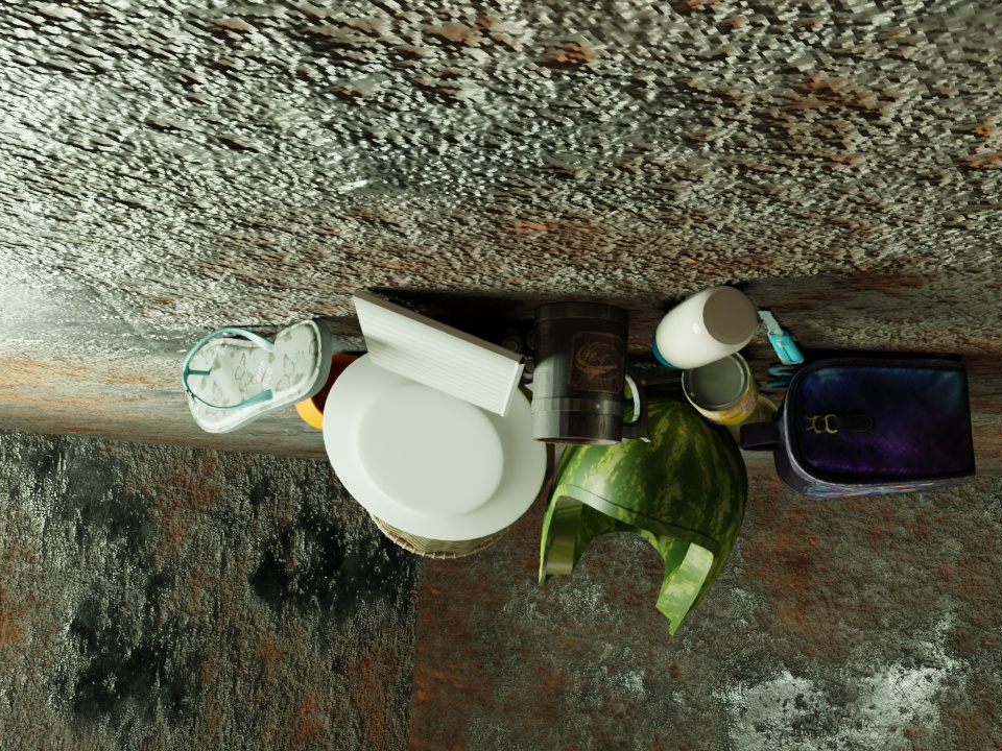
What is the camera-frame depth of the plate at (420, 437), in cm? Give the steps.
Opposite edges: (325, 448), (547, 448)
Real size across the view ≈ 23.3 cm
Size in the image = 547 - 325 = 222 px
Focal length ≈ 960 px
Distance from the camera = focal length * real size / size in the image = 960 * 23.3 / 222 = 100.8 cm
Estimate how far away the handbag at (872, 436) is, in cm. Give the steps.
Opposite edges: (741, 432), (971, 421)
Real size across the view ≈ 23.9 cm
Size in the image = sqrt((971 - 741)^2 + (432 - 421)^2) = 230 px
Distance from the camera = focal length * real size / size in the image = 960 * 23.9 / 230 = 99.8 cm
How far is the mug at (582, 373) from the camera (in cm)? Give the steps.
Opposite edges: (588, 303), (588, 444)
Real size across the view ≈ 11.8 cm
Size in the image = 444 - 303 = 141 px
Distance from the camera = focal length * real size / size in the image = 960 * 11.8 / 141 = 80.3 cm
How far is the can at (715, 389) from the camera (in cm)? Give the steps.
Opposite edges: (689, 402), (754, 379)
Real size across the view ≈ 6.9 cm
Size in the image = sqrt((754 - 689)^2 + (402 - 379)^2) = 69 px
Distance from the camera = focal length * real size / size in the image = 960 * 6.9 / 69 = 96.0 cm
